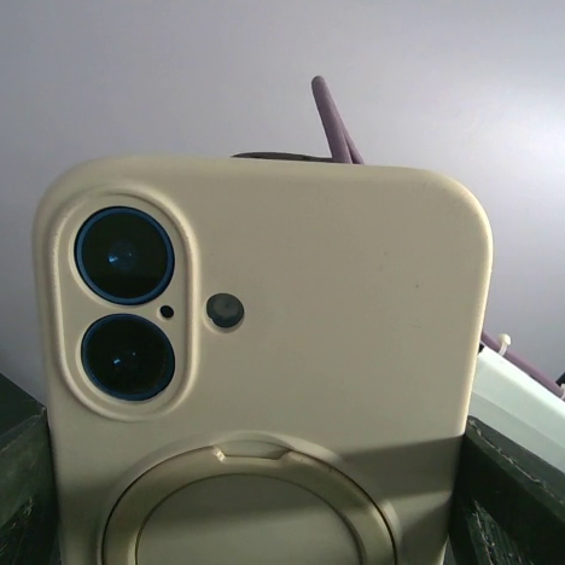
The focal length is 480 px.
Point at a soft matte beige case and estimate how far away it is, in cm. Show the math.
Location: (356, 266)
Edge pixels: (46, 361), (473, 361)
Size in the image = 473 - 46 = 427 px
True size ≈ 7.3 cm
Depth = focal length * true size / size in the image = 480 * 7.3 / 427 = 8.2 cm
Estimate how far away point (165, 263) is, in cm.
7.7
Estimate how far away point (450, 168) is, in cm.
63.3
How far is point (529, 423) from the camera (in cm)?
32.3
